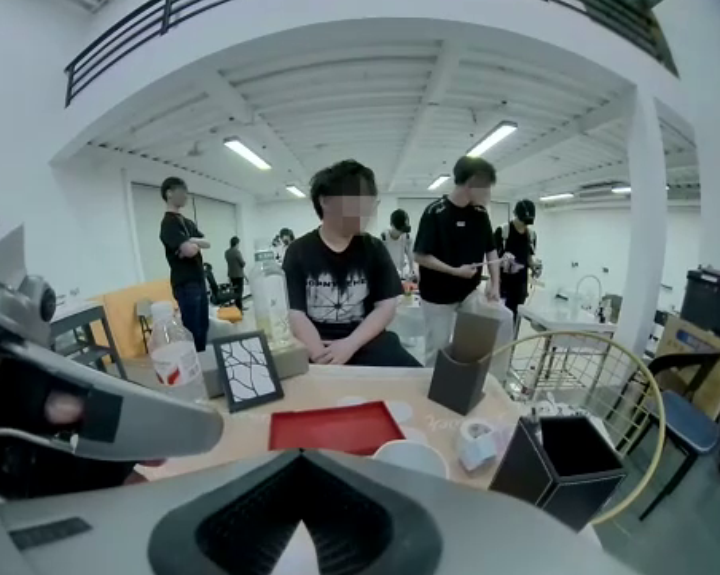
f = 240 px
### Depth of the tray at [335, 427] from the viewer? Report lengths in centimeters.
Approximately 33.4cm

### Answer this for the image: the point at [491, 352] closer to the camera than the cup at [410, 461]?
No

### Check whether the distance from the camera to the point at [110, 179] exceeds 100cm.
Yes

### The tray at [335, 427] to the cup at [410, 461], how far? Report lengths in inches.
Approximately 6.7in

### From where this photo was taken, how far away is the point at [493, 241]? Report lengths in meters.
Approximately 1.459m

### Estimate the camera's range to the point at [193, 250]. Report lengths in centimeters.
Approximately 136.2cm

